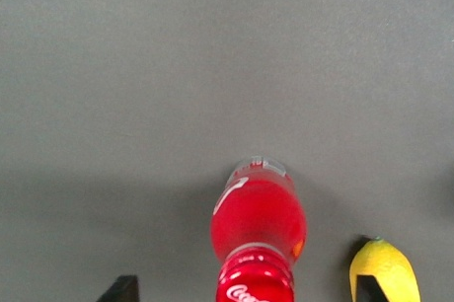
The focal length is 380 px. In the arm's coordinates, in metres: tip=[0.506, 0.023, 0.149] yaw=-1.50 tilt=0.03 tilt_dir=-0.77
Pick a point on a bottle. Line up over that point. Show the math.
Bottle: pixel (257, 221)
Going straight down, the gripper lands at: (243, 283)
Offset right in the image ≈ 0.005 m
Offset up in the image ≈ 0.018 m
Image right, in the arm's axes = (cos(yaw), sin(yaw)) = (cos(-1.50), sin(-1.50)) = (0.071, -0.997)
Image up, in the arm's axes = (-sin(yaw), cos(yaw)) = (0.997, 0.071)
Move = offset right × image right + offset up × image up = 0.005 × (0.071, -0.997) + 0.018 × (0.997, 0.071) = (0.018, -0.004) m
New position = tip + move = (0.506, 0.023) + (0.018, -0.004) = (0.524, 0.019) m
Distance to move = √(0.018² + (-0.004)²) = 0.018 m
Already lined up (within 0.02 m)? 0.018 < 0.02, so yes
